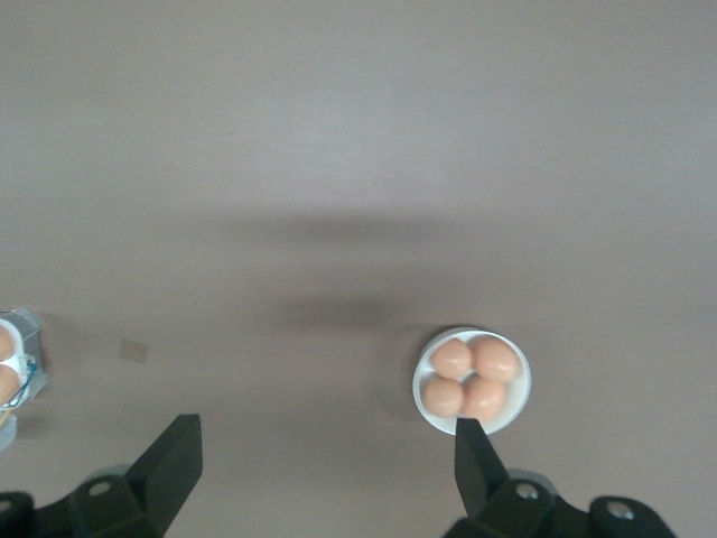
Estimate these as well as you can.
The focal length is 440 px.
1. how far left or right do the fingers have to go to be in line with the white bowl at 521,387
right 18 cm
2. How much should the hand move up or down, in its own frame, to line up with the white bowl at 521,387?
down 10 cm
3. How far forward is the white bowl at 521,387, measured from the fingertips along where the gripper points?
28 cm
